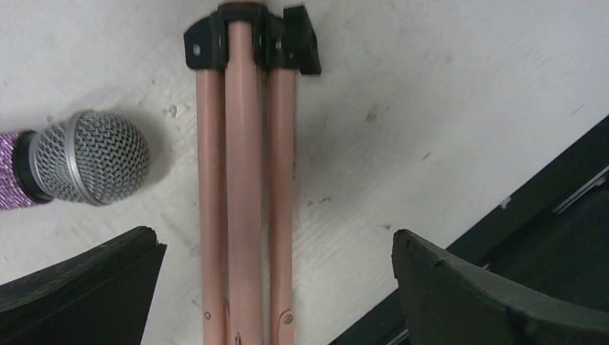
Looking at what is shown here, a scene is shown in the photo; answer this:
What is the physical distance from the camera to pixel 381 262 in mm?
256

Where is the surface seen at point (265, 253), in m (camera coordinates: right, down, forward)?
(-0.025, 0.051, 0.243)

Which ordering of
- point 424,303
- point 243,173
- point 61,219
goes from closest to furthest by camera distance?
1. point 424,303
2. point 243,173
3. point 61,219

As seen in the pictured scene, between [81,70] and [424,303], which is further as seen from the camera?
[81,70]

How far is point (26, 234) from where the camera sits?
0.767 ft

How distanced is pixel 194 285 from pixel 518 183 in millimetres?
216

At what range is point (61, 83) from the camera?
222mm

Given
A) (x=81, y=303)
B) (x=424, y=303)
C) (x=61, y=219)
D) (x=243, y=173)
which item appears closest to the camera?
(x=81, y=303)

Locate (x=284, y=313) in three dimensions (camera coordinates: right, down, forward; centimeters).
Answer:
(-1.3, 8.9, 24.6)

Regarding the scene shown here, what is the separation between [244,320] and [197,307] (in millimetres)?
48

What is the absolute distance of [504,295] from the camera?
85mm

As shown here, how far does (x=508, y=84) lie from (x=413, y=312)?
177 mm

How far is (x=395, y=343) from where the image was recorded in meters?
0.266

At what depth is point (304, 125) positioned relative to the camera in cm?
23.8

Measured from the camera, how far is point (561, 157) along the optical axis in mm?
256

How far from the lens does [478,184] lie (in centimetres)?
25.3

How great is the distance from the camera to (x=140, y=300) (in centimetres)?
12.6

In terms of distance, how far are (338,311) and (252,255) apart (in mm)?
83

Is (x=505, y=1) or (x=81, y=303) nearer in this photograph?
(x=81, y=303)

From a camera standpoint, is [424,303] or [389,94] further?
[389,94]

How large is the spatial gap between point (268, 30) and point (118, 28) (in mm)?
89

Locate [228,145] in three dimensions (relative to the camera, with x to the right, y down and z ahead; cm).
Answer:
(-3.9, -1.4, 20.5)

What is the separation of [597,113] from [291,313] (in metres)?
0.228
